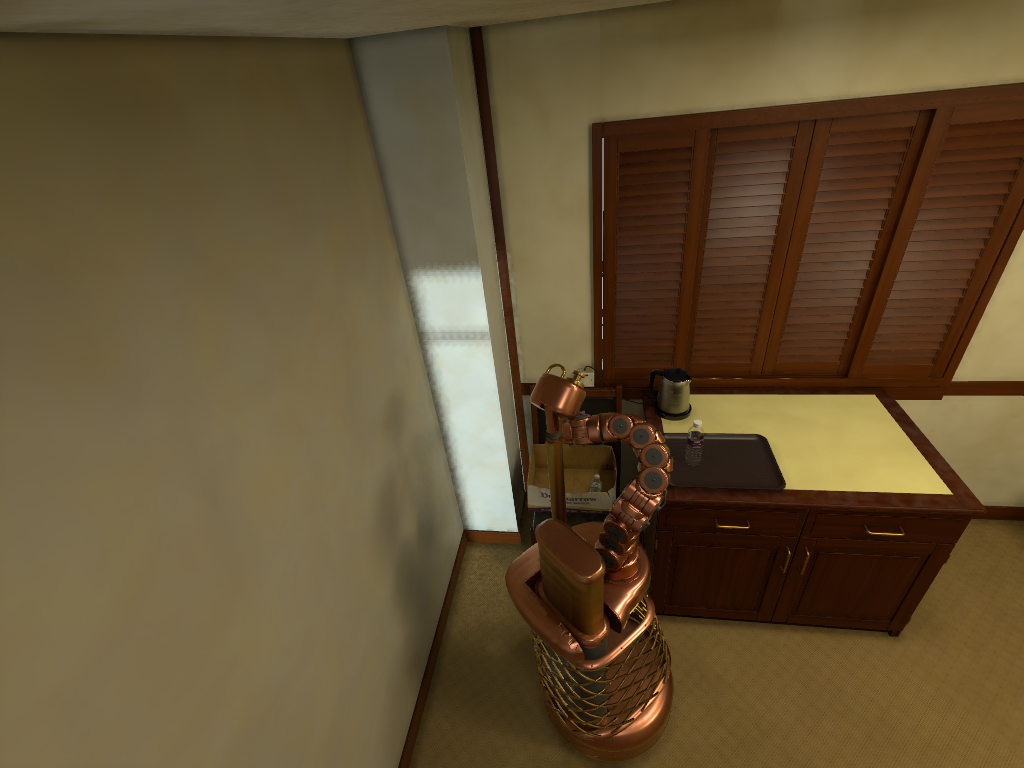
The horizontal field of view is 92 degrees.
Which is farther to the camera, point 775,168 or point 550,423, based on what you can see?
point 775,168

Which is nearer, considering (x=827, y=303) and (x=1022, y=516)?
(x=827, y=303)

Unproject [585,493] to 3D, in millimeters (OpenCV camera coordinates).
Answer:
(352, 525, 2356)

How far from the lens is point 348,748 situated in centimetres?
157.9

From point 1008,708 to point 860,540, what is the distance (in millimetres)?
964

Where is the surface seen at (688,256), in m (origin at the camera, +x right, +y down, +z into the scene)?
(0.771, -0.557, 2.149)

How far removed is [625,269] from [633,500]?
45.27 inches

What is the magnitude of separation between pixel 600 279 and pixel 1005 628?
2.45 meters

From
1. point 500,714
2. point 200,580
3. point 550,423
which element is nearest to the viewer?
point 200,580

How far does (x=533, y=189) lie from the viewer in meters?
2.09

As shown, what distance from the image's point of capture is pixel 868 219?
1999mm

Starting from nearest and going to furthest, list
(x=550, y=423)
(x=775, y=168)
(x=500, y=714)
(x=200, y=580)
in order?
1. (x=200, y=580)
2. (x=550, y=423)
3. (x=775, y=168)
4. (x=500, y=714)

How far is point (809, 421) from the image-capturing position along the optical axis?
7.274 ft

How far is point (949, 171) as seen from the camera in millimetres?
1839

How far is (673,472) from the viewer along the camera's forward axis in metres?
2.04

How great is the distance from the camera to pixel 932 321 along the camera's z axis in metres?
2.17

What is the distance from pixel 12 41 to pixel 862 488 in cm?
251.1

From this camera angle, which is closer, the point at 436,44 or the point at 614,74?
the point at 436,44

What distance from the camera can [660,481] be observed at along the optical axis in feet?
4.79

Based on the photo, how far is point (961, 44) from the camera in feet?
5.38

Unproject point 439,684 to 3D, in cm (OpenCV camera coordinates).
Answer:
(-34.0, 140.7, 230.2)

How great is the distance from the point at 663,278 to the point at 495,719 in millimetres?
2093

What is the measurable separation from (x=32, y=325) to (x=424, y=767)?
2.16m
